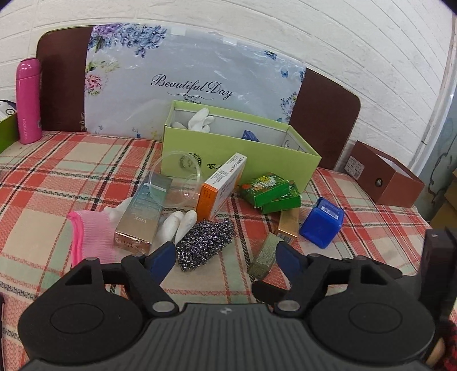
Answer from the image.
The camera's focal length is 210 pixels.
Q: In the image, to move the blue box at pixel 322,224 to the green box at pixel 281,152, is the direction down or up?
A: up
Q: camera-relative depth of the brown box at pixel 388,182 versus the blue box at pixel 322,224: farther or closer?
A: farther
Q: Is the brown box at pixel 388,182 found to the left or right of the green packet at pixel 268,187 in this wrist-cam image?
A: right
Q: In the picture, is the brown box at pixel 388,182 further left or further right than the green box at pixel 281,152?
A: right
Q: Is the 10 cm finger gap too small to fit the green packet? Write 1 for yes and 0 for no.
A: 0
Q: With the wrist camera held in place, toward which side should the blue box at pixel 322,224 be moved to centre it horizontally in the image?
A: left
